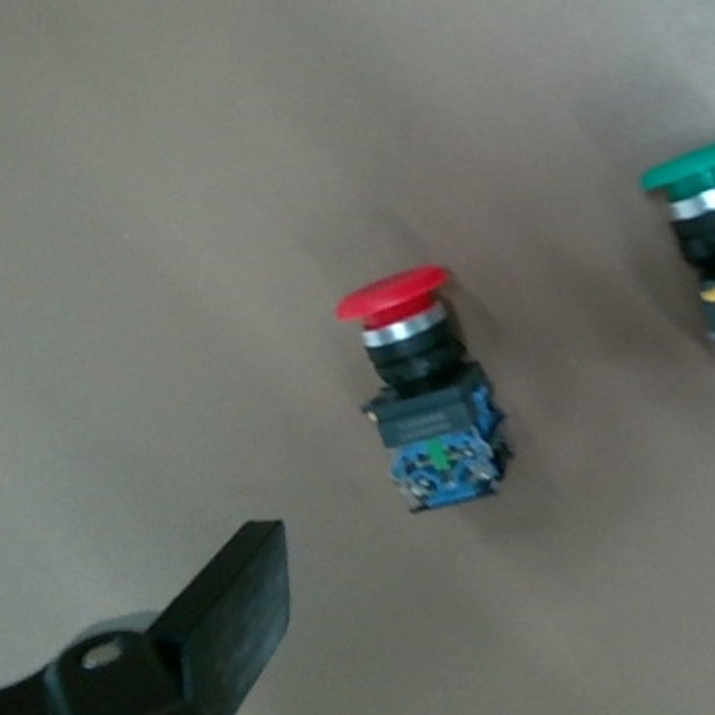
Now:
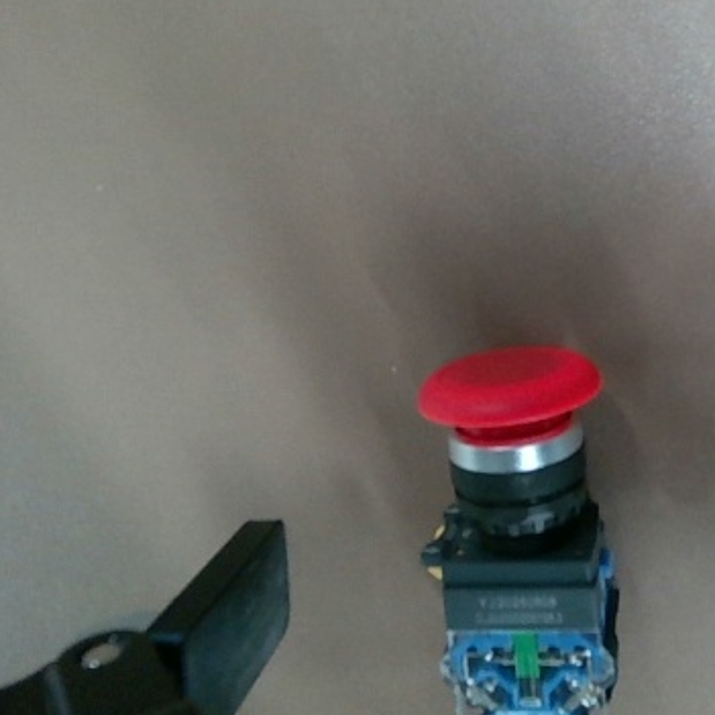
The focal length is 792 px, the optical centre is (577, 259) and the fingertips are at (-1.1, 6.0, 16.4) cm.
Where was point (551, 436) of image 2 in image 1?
[416, 315]
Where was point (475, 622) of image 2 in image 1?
[400, 440]
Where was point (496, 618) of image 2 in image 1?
[411, 434]
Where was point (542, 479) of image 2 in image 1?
[416, 342]
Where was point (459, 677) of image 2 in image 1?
[402, 479]
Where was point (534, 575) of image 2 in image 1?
[427, 402]
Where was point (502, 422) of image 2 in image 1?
[380, 311]
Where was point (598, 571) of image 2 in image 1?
[472, 393]
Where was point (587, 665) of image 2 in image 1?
[475, 453]
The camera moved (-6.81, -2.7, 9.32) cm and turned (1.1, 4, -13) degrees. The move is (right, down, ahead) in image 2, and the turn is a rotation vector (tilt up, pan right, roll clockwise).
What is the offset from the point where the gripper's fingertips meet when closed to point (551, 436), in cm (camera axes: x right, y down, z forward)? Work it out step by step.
Same point in image 1: (416, 315)
Lens distortion: small
Without the rotation = (416, 315) rotated by (-1.1, -4, 13) degrees = (347, 287)
Parallax in x = 347 − 551 = -204 px
Pixels from centre = 347 − 577 = -230 px
Depth = (focal length × move right − pixels from centre × move ahead) / parallax = (792 × (-6.81) − (-230) × 9.32) / (-204) = (-5393.52 − (-2143.6)) / (-204) = -3249.92 / (-204) = 15.9 cm
Right of the camera = (x − centre x) × depth / focal length = (551 − 577) × 15.9 / 792 = -0.5 cm
Down from the camera = (y − centre y) × depth / focal length = (436 − 259) × 15.9 / 792 = 3.6 cm
From the fingertips = (right, down, depth) − fingertips = (-0.5, 3.6, 15.9) − (-1.1, 6.0, 16.4) = (0.6, -2.4, -0.5) cm
Between the fingers? no
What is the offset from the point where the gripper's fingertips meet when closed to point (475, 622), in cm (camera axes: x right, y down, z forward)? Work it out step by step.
Same point in image 1: (400, 440)
Lens distortion: small
Without the rotation = (400, 440) rotated by (-1.1, -4, 13) degrees = (301, 408)
Parallax in y = 408 − 622 = -214 px
Pixels from centre = 408 − 259 = 149 px
Depth = (focal length × move down − pixels from centre × move ahead) / parallax = (792 × (-2.7) − 149 × 9.32) / (-214) = (-2138.4 − 1388.68) / (-214) = -3527.08 / (-214) = 16.5 cm
Right of the camera = (x − centre x) × depth / focal length = (475 − 577) × 16.5 / 792 = -2.1 cm
Down from the camera = (y − centre y) × depth / focal length = (622 − 259) × 16.5 / 792 = 7.6 cm
From the fingertips = (right, down, depth) − fingertips = (-2.1, 7.6, 16.5) − (-1.1, 6.0, 16.4) = (-1.0, 1.6, 0.1) cm
Between the fingers? maybe
